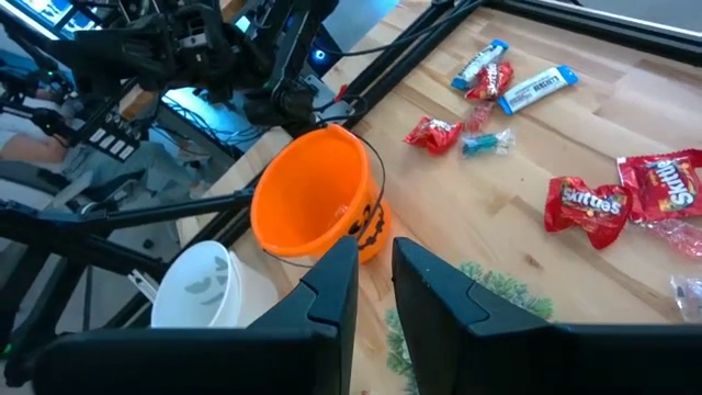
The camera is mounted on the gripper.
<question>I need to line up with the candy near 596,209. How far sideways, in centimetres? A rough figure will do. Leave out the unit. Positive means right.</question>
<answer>+23</answer>
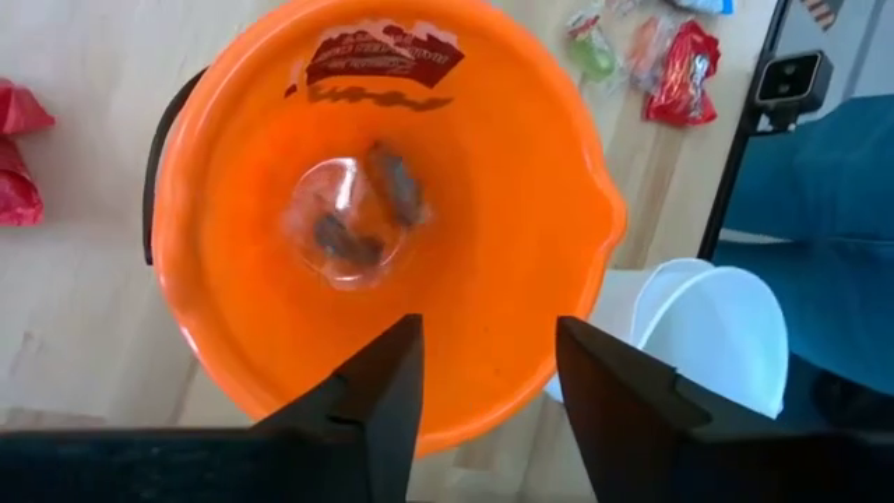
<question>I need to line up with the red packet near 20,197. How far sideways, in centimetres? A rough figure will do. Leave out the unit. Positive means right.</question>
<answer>-20</answer>
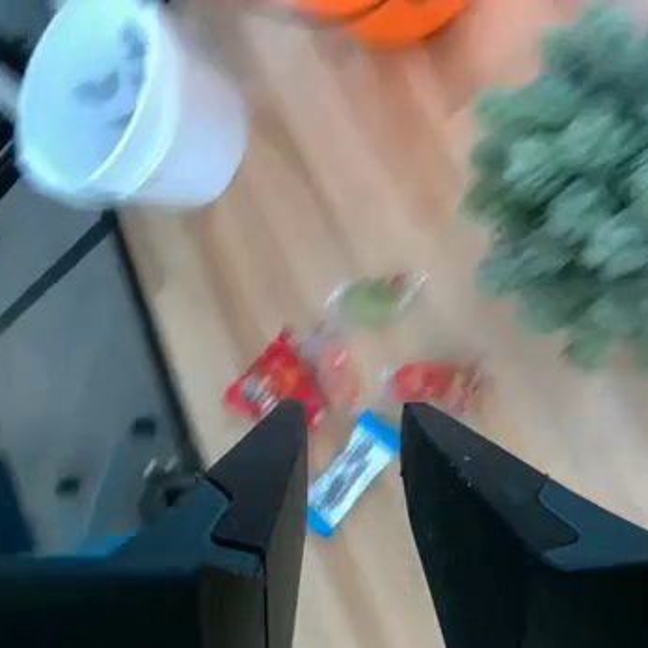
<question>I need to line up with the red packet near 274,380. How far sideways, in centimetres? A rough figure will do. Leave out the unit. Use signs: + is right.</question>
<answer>-4</answer>
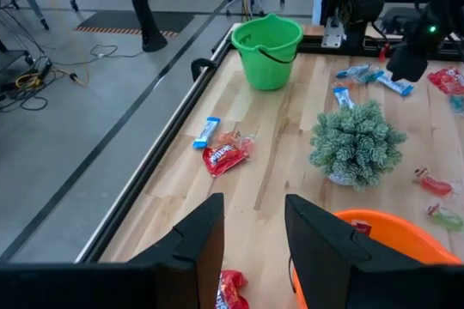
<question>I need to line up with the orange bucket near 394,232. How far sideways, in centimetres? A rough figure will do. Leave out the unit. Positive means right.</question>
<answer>+18</answer>
